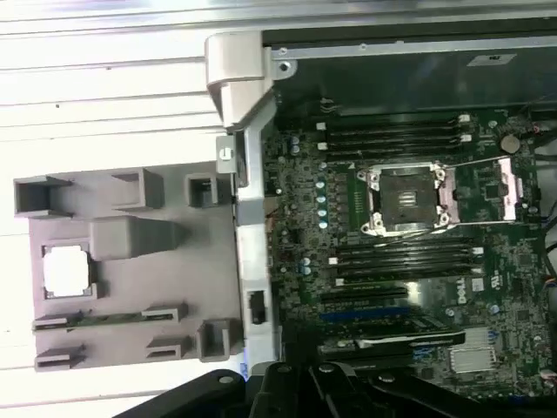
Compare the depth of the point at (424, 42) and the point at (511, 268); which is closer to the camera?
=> the point at (424, 42)
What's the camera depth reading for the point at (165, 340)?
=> 13.8 in
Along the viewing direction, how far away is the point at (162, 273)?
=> 14.2 in
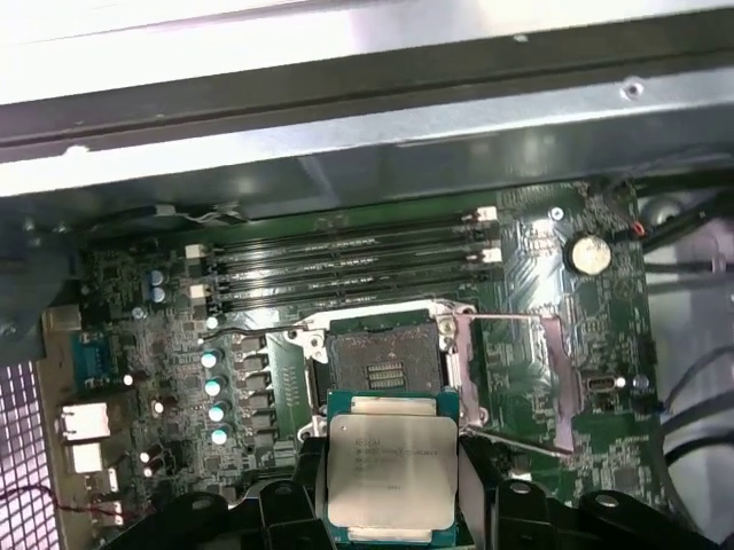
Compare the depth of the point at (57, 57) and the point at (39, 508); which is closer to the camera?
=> the point at (57, 57)
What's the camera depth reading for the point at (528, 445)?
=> 9.7 in
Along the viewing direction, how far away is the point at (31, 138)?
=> 3.8 in
